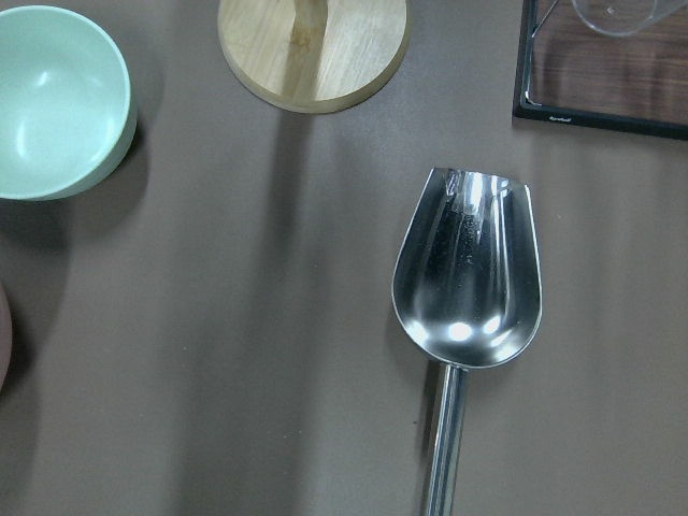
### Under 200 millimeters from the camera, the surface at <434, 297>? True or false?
false

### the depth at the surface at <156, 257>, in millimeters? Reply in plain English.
Roughly 365 millimeters.

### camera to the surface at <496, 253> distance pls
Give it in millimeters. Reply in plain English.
Depth: 340 millimeters.

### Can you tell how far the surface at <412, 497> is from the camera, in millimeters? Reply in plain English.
340 millimeters, roughly.

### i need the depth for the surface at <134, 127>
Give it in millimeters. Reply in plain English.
Maybe 345 millimeters.

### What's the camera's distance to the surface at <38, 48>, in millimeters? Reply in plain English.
Roughly 353 millimeters.

